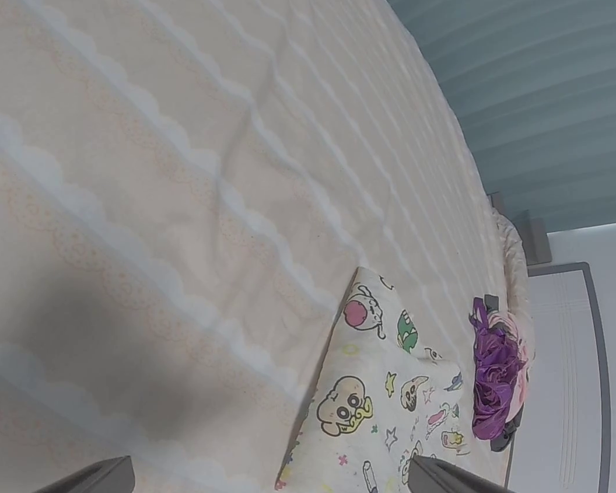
Query: How far off is point 491,170 from whoever took this picture? A rough figure will do. Say it as you would aloud.
Result: one hundred fifty-two centimetres
Query: Is point 514,344 or is point 182,72 the farther one from the camera?
Result: point 514,344
Query: Tell me how far it is between point 338,122 and point 514,344. A rough figure will do. Say it as you would aloud.
Result: sixty-eight centimetres
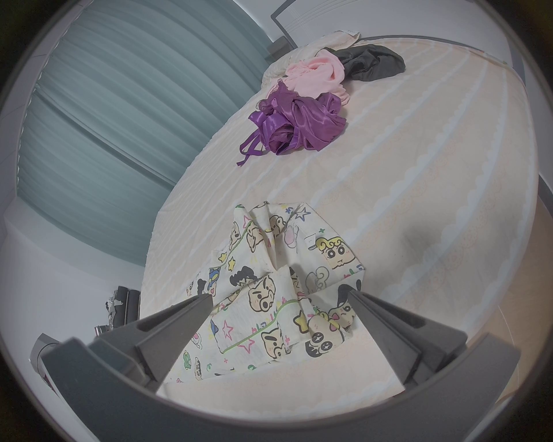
Query: How far off is point 388,127 from whoever took this picture? A rough figure will do. Say it as you would aloud.
Result: eighteen centimetres
Query: Is point 349,195 or is point 162,102 the farther one from the camera?
Result: point 162,102
Query: Tell me how far it is between point 291,250 and point 392,245. A rough figure will do. Say it as you would aloud.
Result: twelve centimetres
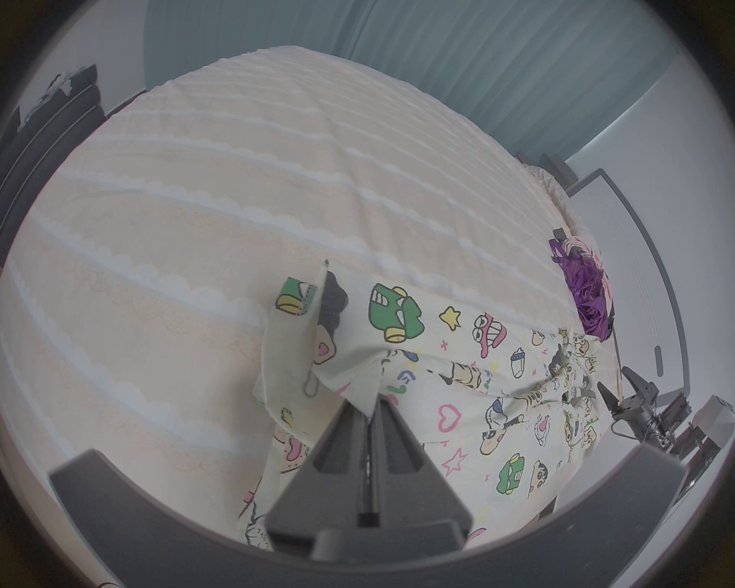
Query: How far off is point 535,183 from whoever took this picture? A rough figure will do. Say it as you would aloud.
Result: seventy-eight centimetres
Query: Is point 222,374 or is point 315,224 the farther one from the camera?
Result: point 315,224
Query: Tell me how far it is between point 535,183 and point 459,249. A rough figure will do. Say it as you would aloud.
Result: one hundred twelve centimetres
